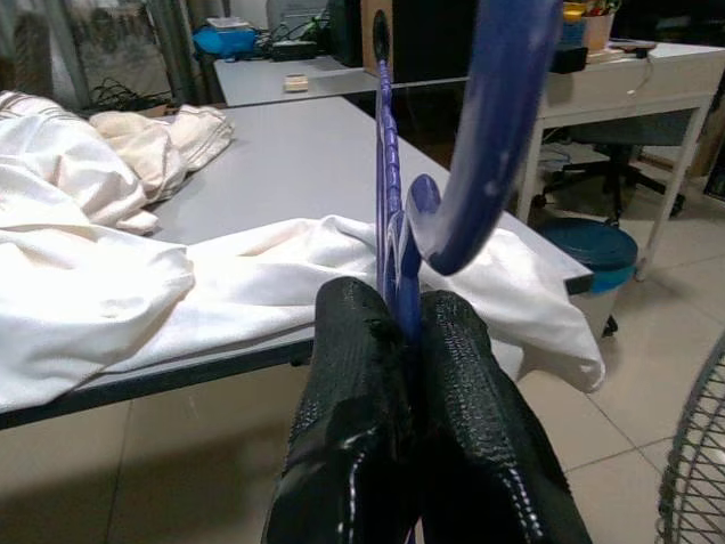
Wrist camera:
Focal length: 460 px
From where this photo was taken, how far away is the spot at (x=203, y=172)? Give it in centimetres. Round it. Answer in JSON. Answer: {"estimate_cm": 58}
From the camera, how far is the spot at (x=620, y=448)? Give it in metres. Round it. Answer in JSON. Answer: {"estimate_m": 1.02}
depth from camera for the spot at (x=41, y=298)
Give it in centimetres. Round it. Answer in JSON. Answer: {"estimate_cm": 26}
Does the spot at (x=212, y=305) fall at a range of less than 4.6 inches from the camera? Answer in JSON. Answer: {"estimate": false}
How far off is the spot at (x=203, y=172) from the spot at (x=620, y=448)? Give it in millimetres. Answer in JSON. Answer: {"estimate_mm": 1032}
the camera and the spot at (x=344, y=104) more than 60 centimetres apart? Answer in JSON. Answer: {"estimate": true}
